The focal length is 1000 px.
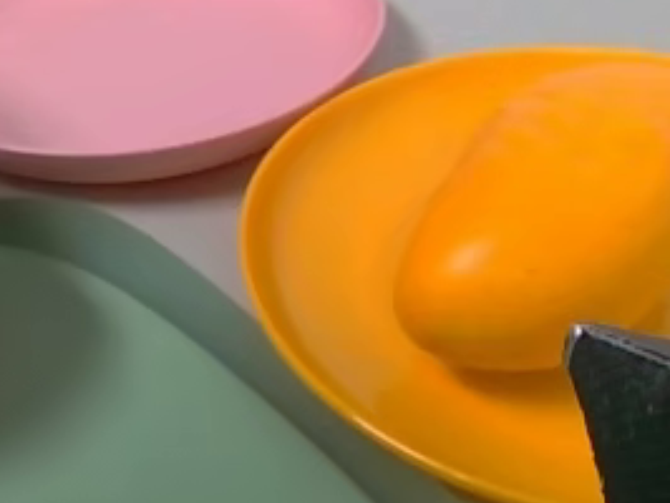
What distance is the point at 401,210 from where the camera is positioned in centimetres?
31.2

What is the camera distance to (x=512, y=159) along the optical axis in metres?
0.253

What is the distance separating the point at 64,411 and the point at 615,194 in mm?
143

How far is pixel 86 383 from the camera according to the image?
0.840 feet

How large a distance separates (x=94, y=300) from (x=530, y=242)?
12.0 cm

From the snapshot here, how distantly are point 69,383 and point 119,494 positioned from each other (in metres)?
0.039

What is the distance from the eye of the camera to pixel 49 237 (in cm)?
30.1

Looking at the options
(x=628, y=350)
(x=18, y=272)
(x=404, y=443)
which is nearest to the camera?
(x=628, y=350)

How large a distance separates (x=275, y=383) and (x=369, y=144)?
0.332ft

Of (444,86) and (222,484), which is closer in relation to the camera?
(222,484)

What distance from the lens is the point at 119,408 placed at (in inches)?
9.86

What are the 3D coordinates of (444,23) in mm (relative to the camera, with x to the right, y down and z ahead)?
(42, -91, 422)

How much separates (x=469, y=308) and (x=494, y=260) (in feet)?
0.040

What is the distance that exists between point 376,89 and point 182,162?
69 millimetres

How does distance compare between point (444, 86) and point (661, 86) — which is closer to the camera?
point (661, 86)

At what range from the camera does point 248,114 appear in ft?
1.161

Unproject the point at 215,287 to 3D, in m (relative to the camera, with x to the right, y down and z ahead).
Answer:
(-0.035, 0.011, 0.288)

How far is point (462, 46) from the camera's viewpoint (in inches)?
16.09

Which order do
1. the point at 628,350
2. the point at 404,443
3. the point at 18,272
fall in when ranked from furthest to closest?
1. the point at 18,272
2. the point at 404,443
3. the point at 628,350

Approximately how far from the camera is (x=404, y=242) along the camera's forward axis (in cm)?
30.0

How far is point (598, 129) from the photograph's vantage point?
25.8 cm

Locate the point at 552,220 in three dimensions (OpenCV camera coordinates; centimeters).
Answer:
(4.8, -0.7, 24.1)

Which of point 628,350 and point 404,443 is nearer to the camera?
point 628,350
